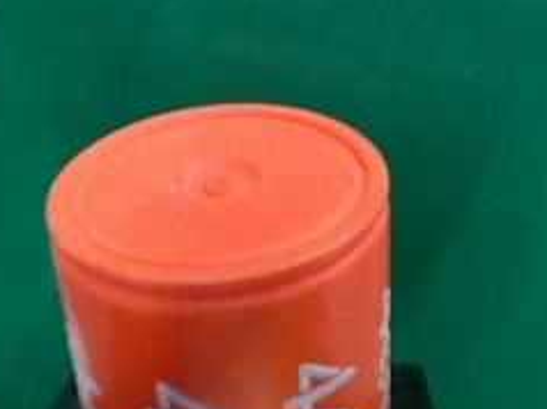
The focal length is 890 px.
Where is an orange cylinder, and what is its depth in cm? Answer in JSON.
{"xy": [219, 235], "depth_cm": 11.0}
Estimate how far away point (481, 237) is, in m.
0.190
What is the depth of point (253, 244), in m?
0.108
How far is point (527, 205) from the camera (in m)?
0.190
